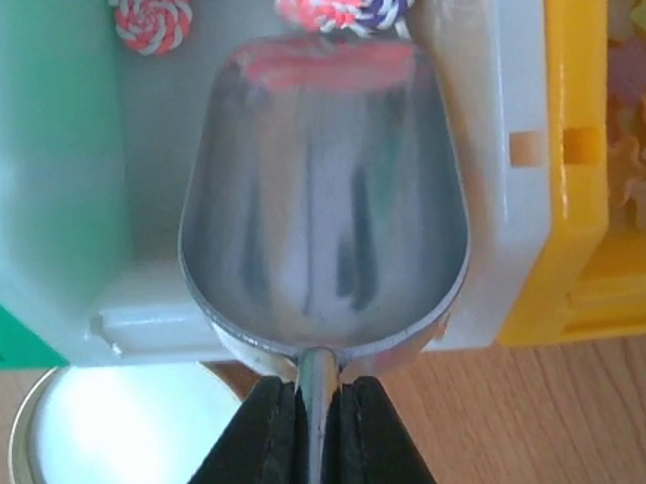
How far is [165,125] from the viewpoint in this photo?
18.6 centimetres

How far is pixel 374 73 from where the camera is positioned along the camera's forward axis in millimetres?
138

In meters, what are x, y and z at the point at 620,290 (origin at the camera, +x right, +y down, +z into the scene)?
(0.080, 0.013, 0.158)

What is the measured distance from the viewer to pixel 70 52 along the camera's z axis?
15.0 centimetres

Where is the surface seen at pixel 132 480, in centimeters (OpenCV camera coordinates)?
(-6.7, 8.3, 20.7)

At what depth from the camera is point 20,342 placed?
14.8 cm

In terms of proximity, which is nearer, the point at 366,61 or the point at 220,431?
the point at 366,61

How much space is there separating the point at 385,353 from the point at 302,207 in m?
0.037

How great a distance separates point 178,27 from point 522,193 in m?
0.120

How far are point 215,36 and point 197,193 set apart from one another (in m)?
0.078

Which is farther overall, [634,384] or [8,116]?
[634,384]

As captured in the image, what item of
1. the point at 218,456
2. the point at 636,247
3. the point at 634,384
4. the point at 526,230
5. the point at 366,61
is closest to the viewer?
the point at 218,456

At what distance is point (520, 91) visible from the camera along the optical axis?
111mm

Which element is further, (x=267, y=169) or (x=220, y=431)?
(x=220, y=431)

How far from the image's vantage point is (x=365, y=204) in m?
0.122

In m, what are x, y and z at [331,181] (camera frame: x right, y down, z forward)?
(0.002, -0.013, 0.125)

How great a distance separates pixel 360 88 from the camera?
0.136 m

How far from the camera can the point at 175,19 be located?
0.177m

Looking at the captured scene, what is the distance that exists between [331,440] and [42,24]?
119 mm

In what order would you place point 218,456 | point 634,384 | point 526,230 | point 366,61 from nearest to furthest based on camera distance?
point 218,456
point 526,230
point 366,61
point 634,384

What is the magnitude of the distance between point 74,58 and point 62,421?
12.5cm

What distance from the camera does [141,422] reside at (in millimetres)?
204

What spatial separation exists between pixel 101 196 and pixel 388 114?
89 millimetres
